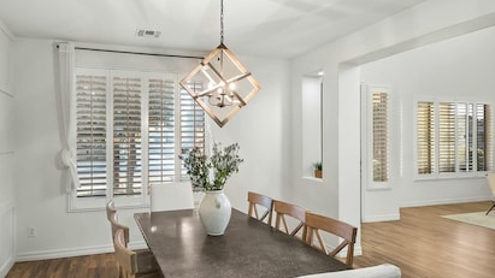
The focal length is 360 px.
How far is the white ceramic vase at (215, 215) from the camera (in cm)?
256.6
